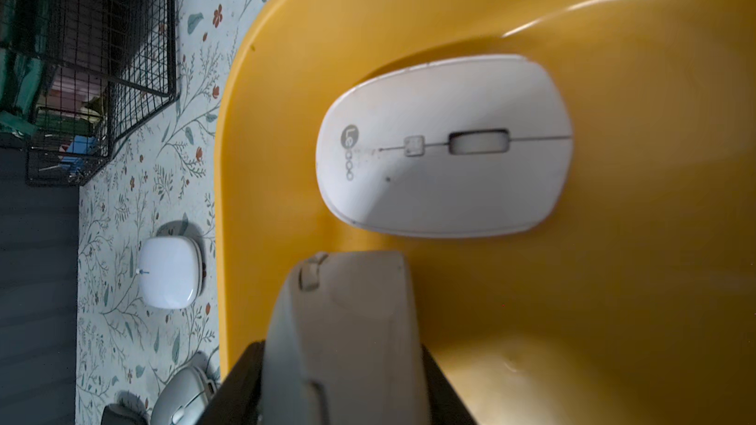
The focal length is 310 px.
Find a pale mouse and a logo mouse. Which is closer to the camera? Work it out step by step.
Pale mouse: at (349, 333), depth ≈ 7.1 cm
Logo mouse: at (442, 150), depth ≈ 10.1 cm
Depths: 7.1 < 10.1
Closer to the camera: pale mouse
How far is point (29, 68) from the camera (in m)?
0.266
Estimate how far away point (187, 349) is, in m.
0.272
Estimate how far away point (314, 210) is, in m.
0.147
